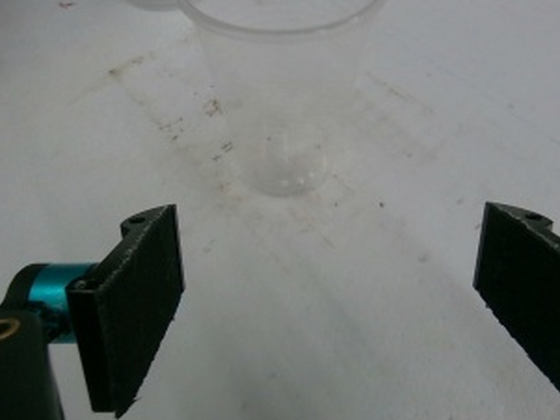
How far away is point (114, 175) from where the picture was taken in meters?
0.204

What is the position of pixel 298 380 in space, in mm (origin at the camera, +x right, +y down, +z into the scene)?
(7, 63, 150)

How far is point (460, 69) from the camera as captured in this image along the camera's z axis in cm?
24.2

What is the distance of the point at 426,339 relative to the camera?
157 millimetres

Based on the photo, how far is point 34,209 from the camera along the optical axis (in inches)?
7.63

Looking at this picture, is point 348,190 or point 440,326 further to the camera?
point 348,190

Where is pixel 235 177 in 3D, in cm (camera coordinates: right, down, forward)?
(-2.2, -1.6, 20.1)

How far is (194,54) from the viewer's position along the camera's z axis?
25.4 centimetres

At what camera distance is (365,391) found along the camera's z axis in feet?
0.483

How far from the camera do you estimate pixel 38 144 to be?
8.51 inches

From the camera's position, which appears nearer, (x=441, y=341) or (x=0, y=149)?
(x=441, y=341)

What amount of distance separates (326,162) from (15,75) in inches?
7.82

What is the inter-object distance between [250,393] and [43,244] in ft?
0.376

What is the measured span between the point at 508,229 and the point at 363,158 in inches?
4.72

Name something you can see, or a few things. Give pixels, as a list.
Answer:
- single clear cup (283, 90)

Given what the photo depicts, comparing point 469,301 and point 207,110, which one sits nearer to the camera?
point 469,301

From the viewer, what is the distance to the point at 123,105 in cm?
23.1

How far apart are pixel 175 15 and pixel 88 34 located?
0.059m
